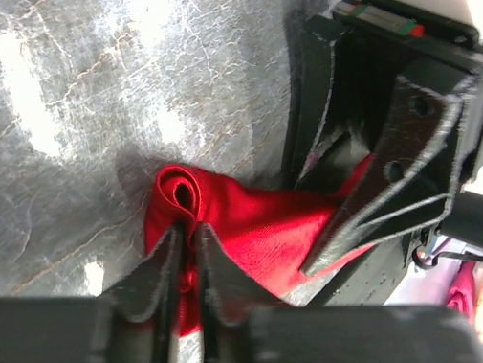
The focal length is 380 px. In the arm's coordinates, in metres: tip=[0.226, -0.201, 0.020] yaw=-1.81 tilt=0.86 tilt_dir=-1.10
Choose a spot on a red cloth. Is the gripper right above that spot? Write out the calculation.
Red cloth: pixel (267, 230)
Where the gripper would land: (188, 233)
Error right in the image ≈ 0.040 m
Error up in the image ≈ -0.010 m
Image right, in the arm's axes = (cos(yaw), sin(yaw)) = (cos(-1.81), sin(-1.81)) = (-0.237, -0.972)
Image up, in the arm's axes = (-sin(yaw), cos(yaw)) = (0.972, -0.237)
Move = error right × image right + error up × image up = 0.040 × (-0.237, -0.972) + (-0.010) × (0.972, -0.237) = (-0.019, -0.037) m
New position = tip + move = (0.226, -0.201) + (-0.019, -0.037) = (0.207, -0.238) m
Length of the move = √((-0.019)² + (-0.037)²) = 0.042 m
Lined up (within 0.02 m)? 0.042 ≥ 0.02, so no
